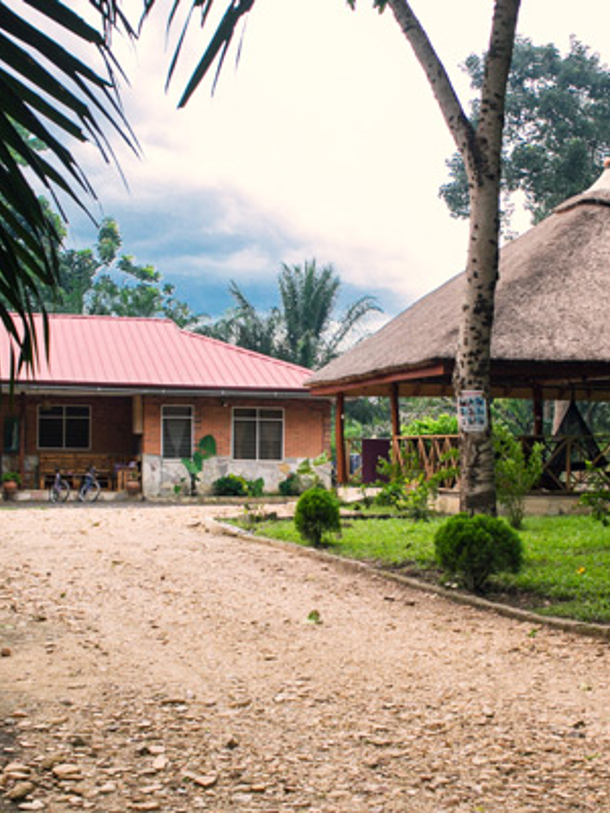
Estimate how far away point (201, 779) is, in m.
4.219
